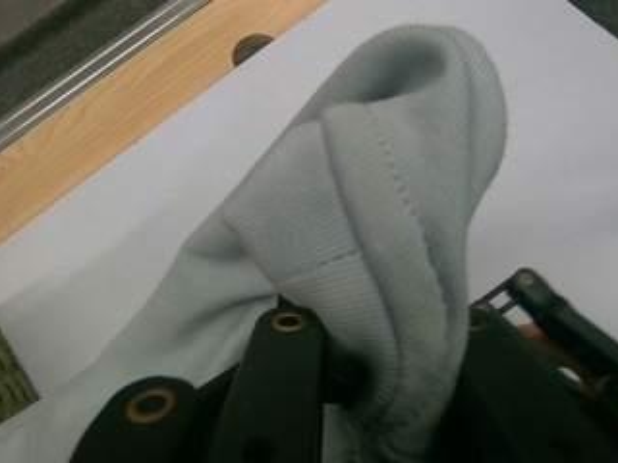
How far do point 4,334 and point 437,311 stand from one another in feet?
1.277

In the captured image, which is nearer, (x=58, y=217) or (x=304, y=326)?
(x=304, y=326)

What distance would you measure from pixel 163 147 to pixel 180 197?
5.2cm

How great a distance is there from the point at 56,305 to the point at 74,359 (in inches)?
1.89

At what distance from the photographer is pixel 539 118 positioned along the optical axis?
364mm

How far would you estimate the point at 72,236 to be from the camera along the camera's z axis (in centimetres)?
36.0

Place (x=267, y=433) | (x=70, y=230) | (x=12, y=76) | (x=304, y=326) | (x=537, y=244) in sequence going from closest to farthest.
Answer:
(x=267, y=433) → (x=304, y=326) → (x=537, y=244) → (x=70, y=230) → (x=12, y=76)

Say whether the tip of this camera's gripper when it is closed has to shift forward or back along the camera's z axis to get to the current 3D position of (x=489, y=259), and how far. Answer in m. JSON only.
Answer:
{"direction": "forward", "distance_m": 0.221}

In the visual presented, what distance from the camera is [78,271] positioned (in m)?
0.352

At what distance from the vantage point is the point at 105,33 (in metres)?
1.252

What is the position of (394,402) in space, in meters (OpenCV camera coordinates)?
(0.015, 0.030, 0.074)

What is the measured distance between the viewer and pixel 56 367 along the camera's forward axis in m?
0.331

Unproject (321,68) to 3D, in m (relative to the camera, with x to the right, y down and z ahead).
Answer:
(0.012, -0.152, 0.389)

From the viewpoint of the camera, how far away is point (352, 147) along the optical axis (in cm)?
7.5

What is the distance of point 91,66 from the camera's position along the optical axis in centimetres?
119.9

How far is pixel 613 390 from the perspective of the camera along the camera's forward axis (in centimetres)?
6.2

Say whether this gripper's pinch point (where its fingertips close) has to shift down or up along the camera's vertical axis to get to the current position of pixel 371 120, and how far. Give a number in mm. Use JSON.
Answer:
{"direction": "up", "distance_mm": 28}

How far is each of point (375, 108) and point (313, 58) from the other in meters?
0.344

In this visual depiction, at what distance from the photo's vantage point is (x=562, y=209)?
34.1cm

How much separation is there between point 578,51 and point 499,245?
204mm

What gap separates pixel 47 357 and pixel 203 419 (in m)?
0.339

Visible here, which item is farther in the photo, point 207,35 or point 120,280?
point 207,35

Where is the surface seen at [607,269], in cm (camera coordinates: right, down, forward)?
(23.4, 3.0, 32.7)

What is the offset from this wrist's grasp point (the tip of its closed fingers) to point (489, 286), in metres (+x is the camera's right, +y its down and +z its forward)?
(0.133, 0.036, 0.216)

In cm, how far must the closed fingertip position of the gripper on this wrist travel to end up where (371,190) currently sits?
4.3

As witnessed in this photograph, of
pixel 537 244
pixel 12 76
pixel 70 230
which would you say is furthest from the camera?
pixel 12 76
